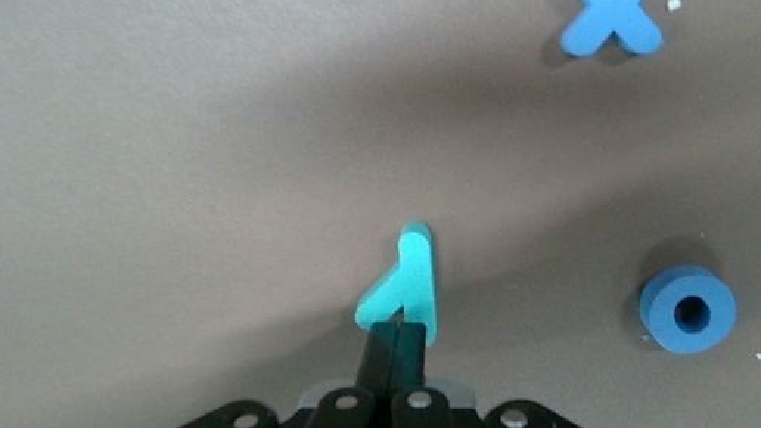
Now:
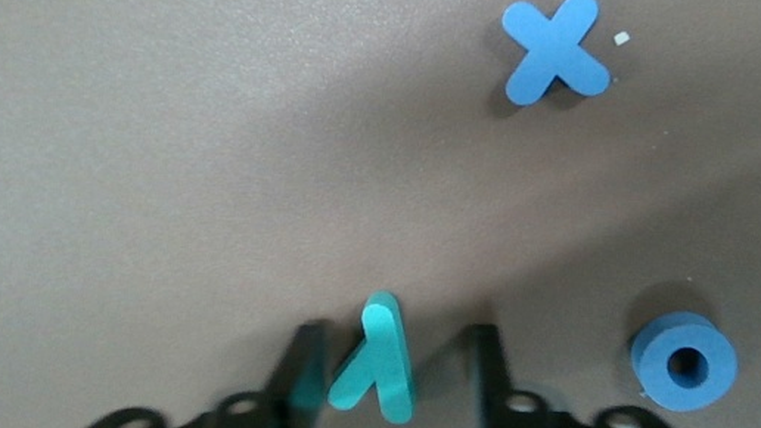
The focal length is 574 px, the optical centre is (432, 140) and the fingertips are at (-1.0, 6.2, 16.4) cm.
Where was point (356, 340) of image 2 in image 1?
[388, 265]
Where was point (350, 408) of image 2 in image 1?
[375, 329]
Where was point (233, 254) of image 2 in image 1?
[255, 192]
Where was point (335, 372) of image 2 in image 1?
[364, 294]
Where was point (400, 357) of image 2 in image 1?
[430, 284]
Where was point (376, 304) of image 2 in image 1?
[413, 233]
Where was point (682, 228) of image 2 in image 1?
[702, 186]
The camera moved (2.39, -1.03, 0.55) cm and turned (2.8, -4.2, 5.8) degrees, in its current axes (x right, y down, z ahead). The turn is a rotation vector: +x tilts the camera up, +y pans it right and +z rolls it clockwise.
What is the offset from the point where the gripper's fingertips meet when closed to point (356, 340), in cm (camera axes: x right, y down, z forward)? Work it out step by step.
Match in image 1: (388, 265)
Lens distortion: small
Corrected for the turn = (388, 265) rotated by (-2.8, 4.2, -5.8) degrees = (444, 296)
Shift in x = 444 − 356 = 88 px
Pixels from centre = 444 − 432 = 12 px
Depth = (focal length × move right − pixels from centre × move ahead) ÷ shift = (574 × 2.39 − 12 × 0.55) ÷ 88 = (1371.86 − 6.6) ÷ 88 = 1365.26 ÷ 88 = 15.5 cm
Right of the camera = (x − centre x) × depth ÷ focal length = (356 − 432) × 15.5 ÷ 574 = -2.1 cm
Down from the camera = (y − centre y) × depth ÷ focal length = (340 − 140) × 15.5 ÷ 574 = 5.4 cm
From the fingertips = (right, down, depth) − fingertips = (-2.1, 5.4, 15.5) − (-1.0, 6.2, 16.4) = (-1.1, -0.8, -0.9) cm
Between the fingers? yes
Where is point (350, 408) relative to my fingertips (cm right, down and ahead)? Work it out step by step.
Match in image 1: (375, 329)
Lens distortion: small
Corrected for the turn = (375, 329) rotated by (-2.8, 4.2, -5.8) degrees = (438, 363)
Shift in x = 438 − 350 = 88 px
Pixels from centre = 438 − 432 = 6 px
Depth = (focal length × move right − pixels from centre × move ahead) ÷ shift = (574 × 2.39 − 6 × 0.55) ÷ 88 = (1371.86 − 3.3) ÷ 88 = 1368.56 ÷ 88 = 15.6 cm
Right of the camera = (x − centre x) × depth ÷ focal length = (350 − 432) × 15.6 ÷ 574 = -2.2 cm
Down from the camera = (y − centre y) × depth ÷ focal length = (408 − 140) × 15.6 ÷ 574 = 7.3 cm
From the fingertips = (right, down, depth) − fingertips = (-2.2, 7.3, 15.6) − (-1.0, 6.2, 16.4) = (-1.2, 1.1, -0.8) cm
Between the fingers? maybe
